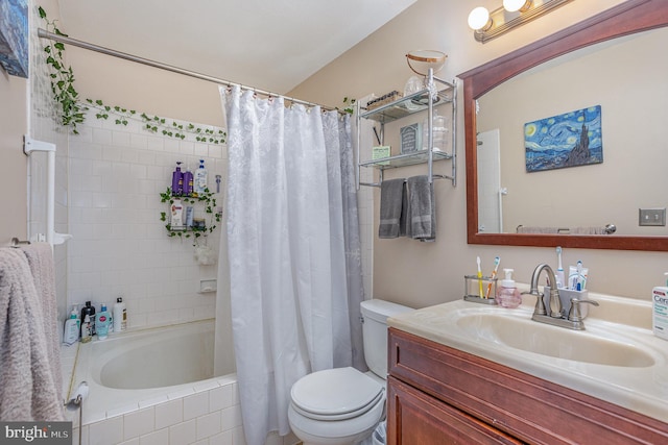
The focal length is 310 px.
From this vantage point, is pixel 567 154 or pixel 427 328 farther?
pixel 567 154

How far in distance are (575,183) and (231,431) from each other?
190 cm

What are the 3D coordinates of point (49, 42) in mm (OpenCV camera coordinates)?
(-1385, -879, 1508)

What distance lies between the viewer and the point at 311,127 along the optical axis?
1926 millimetres

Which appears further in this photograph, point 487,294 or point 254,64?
point 254,64

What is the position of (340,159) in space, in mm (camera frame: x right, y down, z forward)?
(46, -422, 2084)

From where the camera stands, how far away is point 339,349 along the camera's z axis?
78.8 inches

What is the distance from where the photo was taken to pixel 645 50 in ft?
3.41

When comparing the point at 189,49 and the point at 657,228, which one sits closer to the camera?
the point at 657,228

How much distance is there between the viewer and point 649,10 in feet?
3.35

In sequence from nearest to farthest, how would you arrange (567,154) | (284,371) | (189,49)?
1. (567,154)
2. (284,371)
3. (189,49)

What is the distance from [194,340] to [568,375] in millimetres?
2362

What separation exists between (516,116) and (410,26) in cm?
90

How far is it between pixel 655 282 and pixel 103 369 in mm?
2584

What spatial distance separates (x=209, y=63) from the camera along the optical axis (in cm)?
247

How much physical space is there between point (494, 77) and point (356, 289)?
56.2 inches

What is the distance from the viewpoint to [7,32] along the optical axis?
67 centimetres

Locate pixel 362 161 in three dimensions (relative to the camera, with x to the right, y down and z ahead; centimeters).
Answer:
(19, -42, 209)

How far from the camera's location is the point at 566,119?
3.94 feet

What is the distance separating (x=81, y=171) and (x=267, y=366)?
1840 mm

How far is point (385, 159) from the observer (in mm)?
1735

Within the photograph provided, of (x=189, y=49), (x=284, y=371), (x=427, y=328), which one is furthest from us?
(x=189, y=49)

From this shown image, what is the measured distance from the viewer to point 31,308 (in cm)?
53
